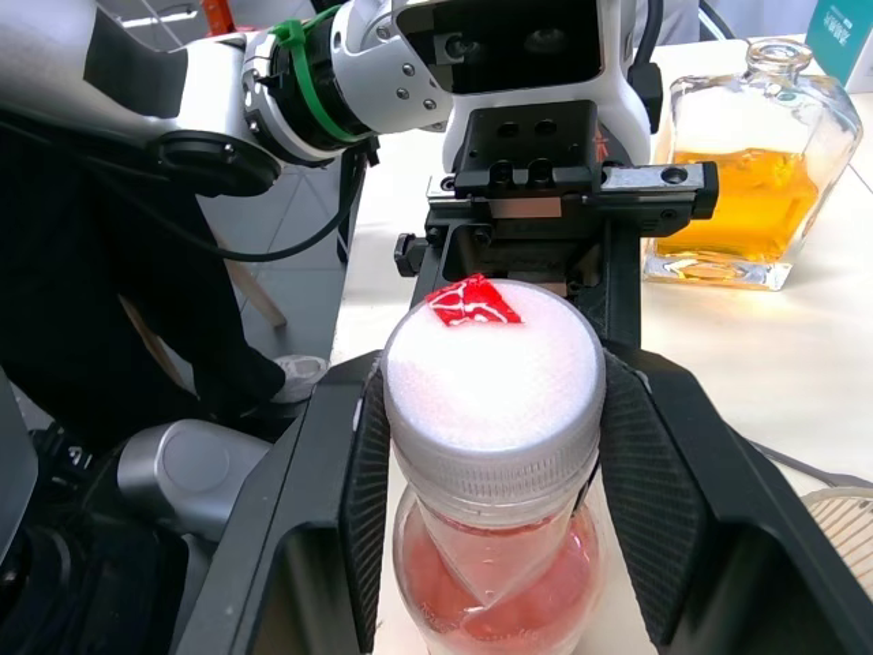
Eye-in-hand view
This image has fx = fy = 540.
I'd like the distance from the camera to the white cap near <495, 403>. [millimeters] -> 81
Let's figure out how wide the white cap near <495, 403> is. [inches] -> 1.3
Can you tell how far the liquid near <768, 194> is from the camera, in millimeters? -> 295
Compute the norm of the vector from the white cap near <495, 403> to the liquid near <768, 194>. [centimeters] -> 29.0
